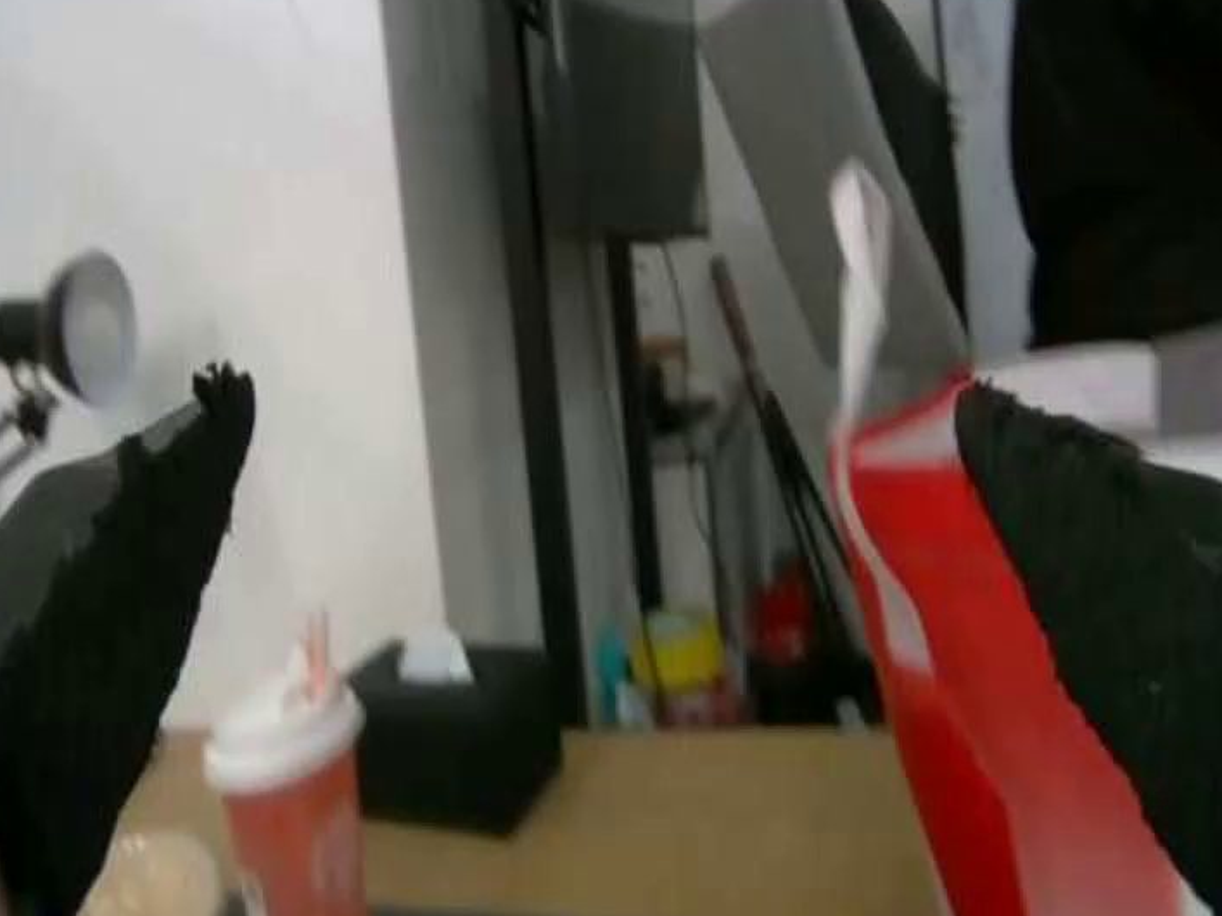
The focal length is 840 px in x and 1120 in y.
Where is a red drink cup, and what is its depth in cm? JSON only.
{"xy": [296, 816], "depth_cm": 47.0}
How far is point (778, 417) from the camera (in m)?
2.996
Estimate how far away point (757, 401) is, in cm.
300.6
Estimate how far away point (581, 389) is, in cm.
133.1
